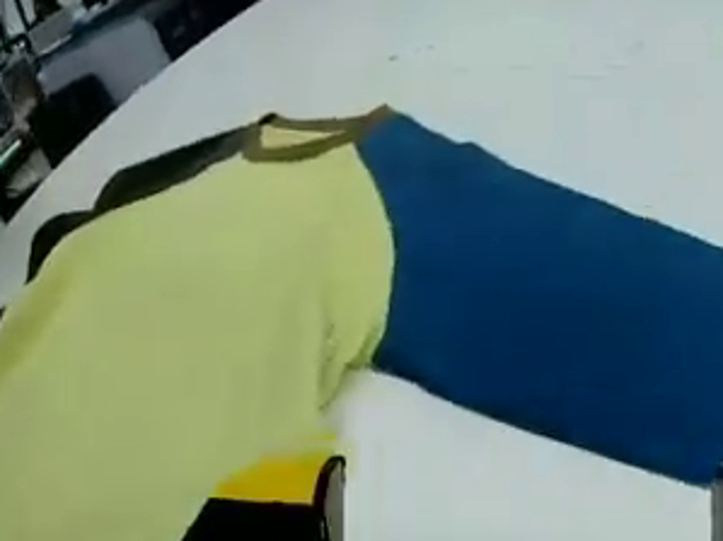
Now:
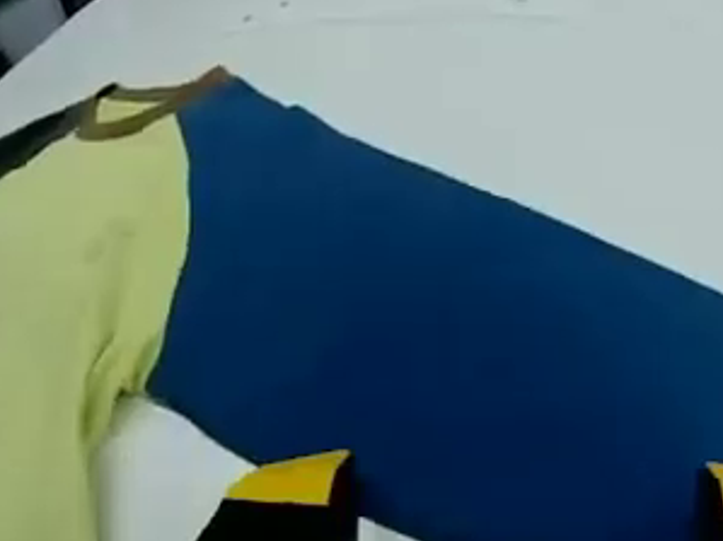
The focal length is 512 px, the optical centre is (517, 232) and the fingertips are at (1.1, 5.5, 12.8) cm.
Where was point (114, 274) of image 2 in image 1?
[325, 275]
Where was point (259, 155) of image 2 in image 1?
[441, 182]
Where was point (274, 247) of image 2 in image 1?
[473, 254]
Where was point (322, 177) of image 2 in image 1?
[499, 201]
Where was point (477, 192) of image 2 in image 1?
[628, 214]
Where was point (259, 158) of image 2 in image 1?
[441, 184]
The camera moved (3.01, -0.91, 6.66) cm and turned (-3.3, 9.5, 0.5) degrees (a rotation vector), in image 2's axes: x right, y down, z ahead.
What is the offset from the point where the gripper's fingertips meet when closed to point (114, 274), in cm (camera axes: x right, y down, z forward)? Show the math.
Match in image 1: (325, 275)
Lens distortion: too large to triangulate
Depth ≈ 17.1 cm
Right of the camera ≈ -17.5 cm
Down from the camera ≈ 1.8 cm
From the fingertips = (right, down, depth) - fingertips = (-17.5, 1.8, 17.1) - (1.1, 5.5, 12.8) = (-18.6, -3.7, 4.3) cm
Between the fingers? no
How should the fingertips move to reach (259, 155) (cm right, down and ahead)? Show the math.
Match in image 1: (441, 182)
Lens distortion: too large to triangulate
Depth ≈ 22.2 cm
Right of the camera ≈ -12.4 cm
Down from the camera ≈ -3.7 cm
From the fingertips = (right, down, depth) - fingertips = (-12.4, -3.7, 22.2) - (1.1, 5.5, 12.8) = (-13.5, -9.2, 9.4) cm
Between the fingers? no
